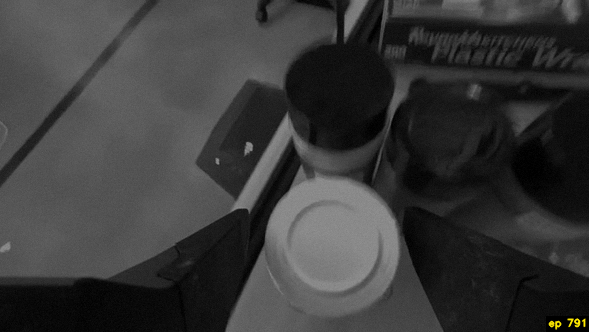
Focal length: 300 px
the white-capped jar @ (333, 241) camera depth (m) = 0.085
